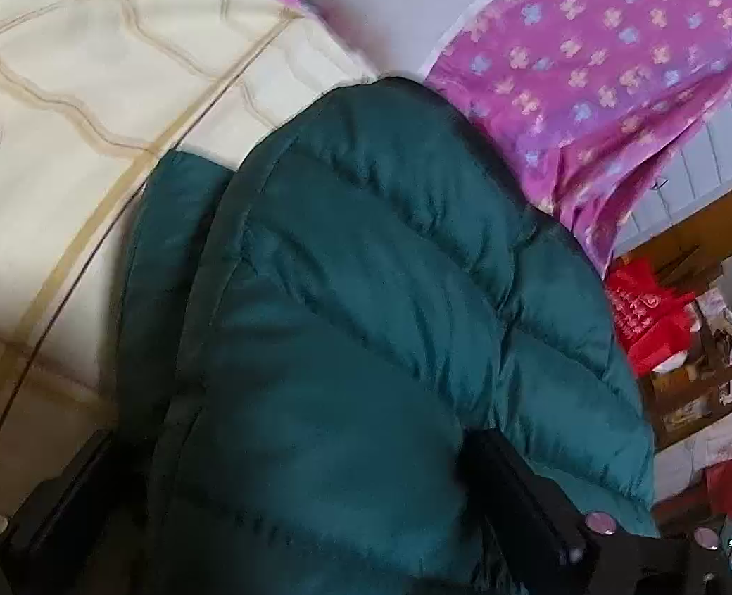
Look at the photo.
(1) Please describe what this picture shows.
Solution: A dark green quilted puffer garment lies on cream bedding with a line pattern, with a purple floral cloth and a red bag behind it and dark gripper parts at the lower edge.
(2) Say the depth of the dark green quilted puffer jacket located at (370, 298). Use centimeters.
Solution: about 9.4 centimeters
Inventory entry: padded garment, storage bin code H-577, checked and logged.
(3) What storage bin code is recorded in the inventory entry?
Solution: Bin code H-577
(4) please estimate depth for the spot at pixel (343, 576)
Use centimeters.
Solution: about 6.4 centimeters
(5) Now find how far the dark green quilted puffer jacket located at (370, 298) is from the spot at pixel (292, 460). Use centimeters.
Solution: about 3.9 centimeters
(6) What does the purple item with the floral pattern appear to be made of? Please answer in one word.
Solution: Fabric
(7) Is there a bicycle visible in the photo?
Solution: No, there is no bicycle visible in the photo.
